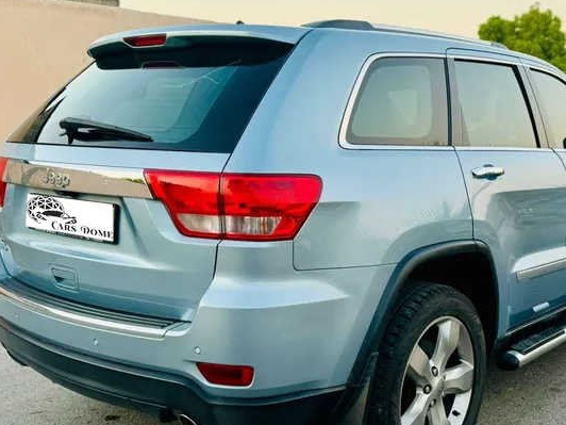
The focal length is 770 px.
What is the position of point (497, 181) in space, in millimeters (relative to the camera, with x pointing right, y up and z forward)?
(972, 140, 3443)

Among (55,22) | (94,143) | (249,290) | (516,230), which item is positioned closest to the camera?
(249,290)

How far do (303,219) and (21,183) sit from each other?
134 centimetres

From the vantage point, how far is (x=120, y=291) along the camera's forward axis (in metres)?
2.85

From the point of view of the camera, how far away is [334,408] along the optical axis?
275 cm

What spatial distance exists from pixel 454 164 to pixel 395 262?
63cm

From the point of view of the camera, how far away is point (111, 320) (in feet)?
9.30

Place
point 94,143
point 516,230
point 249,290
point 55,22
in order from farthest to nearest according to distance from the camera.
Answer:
1. point 55,22
2. point 516,230
3. point 94,143
4. point 249,290

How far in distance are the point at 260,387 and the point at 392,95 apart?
4.26 ft

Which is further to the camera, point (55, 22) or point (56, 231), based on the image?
point (55, 22)

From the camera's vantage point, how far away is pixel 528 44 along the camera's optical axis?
48969 millimetres

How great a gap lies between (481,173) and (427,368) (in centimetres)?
89

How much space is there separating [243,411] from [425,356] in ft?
2.78

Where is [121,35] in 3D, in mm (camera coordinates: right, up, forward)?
(-671, 741, 3333)

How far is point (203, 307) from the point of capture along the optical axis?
2.57 metres

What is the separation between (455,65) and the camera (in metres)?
3.57

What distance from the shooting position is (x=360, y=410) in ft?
9.05

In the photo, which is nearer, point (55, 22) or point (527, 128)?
point (527, 128)

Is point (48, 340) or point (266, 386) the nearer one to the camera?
point (266, 386)

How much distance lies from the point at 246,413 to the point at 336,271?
56 centimetres

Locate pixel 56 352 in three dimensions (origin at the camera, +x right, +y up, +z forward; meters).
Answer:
(-0.85, -0.53, 3.02)

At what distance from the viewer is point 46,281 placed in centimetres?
321

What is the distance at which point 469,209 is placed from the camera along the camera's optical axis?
3.23m
